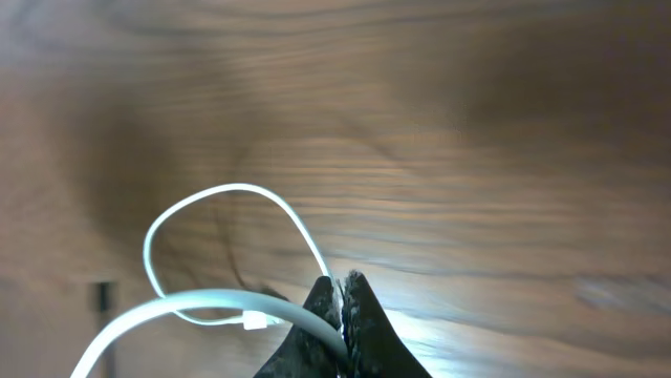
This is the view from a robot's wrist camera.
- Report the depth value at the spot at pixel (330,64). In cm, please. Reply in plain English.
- The distance between the lens and the spot at pixel (330,64) is 22.1 centimeters.
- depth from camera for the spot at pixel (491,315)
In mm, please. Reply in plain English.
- In this image, the depth of the spot at pixel (491,315) is roughly 187 millimeters.
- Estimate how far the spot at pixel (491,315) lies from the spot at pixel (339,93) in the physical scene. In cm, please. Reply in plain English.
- The distance from the spot at pixel (339,93) to the spot at pixel (491,315) is 15.8 centimeters.
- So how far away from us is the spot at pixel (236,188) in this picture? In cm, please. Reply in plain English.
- The spot at pixel (236,188) has a depth from the camera of 24.1 centimeters.
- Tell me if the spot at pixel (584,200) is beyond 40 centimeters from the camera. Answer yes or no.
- no
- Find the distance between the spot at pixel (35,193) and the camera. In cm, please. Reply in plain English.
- In camera coordinates, the spot at pixel (35,193) has a depth of 31.2 centimeters.
